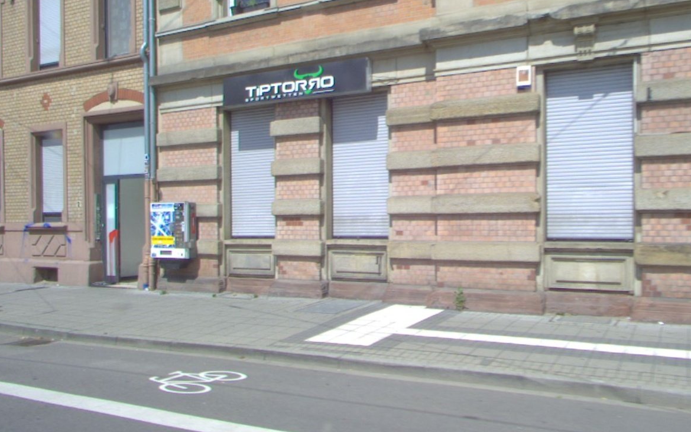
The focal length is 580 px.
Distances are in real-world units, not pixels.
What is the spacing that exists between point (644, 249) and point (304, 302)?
523 cm

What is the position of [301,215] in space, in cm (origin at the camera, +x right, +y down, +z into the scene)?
(-73, -1, 1011)

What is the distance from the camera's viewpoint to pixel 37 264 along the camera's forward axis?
45.8 feet

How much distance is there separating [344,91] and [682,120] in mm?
5080

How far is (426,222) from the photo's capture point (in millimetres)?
8969

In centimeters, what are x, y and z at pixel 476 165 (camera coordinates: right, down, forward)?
(191, -71, 833)

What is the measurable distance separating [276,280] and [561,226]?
16.6ft

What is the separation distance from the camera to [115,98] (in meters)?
12.7

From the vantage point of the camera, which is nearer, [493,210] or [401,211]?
[493,210]

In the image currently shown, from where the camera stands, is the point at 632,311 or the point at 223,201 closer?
the point at 632,311

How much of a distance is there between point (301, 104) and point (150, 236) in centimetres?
423

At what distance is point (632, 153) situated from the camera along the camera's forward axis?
748 cm

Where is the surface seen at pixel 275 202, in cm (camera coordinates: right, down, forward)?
(-120, -23, 1043)

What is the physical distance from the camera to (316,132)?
9.97 metres

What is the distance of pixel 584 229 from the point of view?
7.81m

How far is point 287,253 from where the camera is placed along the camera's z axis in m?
10.3

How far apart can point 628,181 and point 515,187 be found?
1507mm

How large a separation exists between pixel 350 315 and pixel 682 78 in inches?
211

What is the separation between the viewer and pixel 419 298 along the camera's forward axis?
8889mm

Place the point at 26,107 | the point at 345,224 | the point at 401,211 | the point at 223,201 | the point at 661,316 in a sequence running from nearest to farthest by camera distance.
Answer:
the point at 661,316 → the point at 401,211 → the point at 345,224 → the point at 223,201 → the point at 26,107

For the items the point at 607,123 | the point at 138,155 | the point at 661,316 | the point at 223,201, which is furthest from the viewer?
the point at 138,155

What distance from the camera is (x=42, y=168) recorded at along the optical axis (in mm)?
14300

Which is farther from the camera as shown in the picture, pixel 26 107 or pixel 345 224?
pixel 26 107
